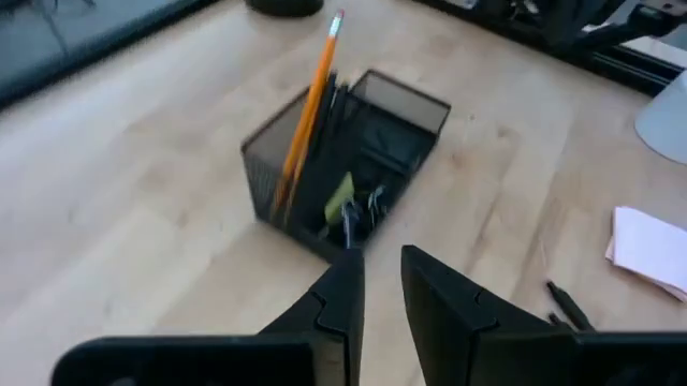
true distance the spot at (x=613, y=340) to the spot at (x=390, y=168): 34 centimeters
true distance the spot at (x=119, y=171) to the spot at (x=597, y=335): 40 centimeters
true distance the spot at (x=6, y=187) to the spot at (x=470, y=248): 44 centimeters
